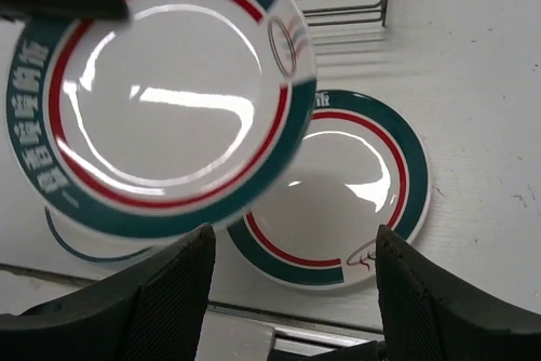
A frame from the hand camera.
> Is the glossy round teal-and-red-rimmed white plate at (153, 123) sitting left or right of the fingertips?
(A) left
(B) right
A
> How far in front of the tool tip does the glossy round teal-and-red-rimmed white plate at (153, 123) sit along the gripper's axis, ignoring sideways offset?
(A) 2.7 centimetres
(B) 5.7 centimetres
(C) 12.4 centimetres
C
